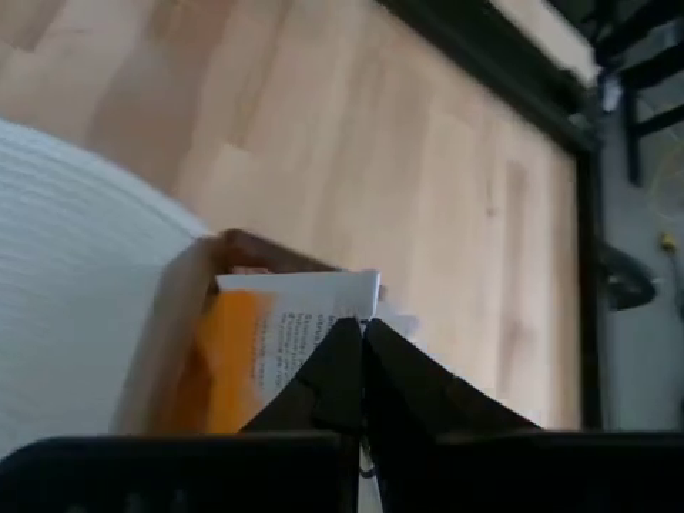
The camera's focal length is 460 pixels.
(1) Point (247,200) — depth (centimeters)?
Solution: The camera is 23.4 cm from point (247,200).
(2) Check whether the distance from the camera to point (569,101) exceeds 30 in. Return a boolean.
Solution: False
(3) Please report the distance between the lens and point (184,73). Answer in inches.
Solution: It's roughly 9.1 in from the lens.
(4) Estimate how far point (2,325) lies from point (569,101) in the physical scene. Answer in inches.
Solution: The distance is about 18.6 in.
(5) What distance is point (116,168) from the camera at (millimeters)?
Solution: That's 197 mm.
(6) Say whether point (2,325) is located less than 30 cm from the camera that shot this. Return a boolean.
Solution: True
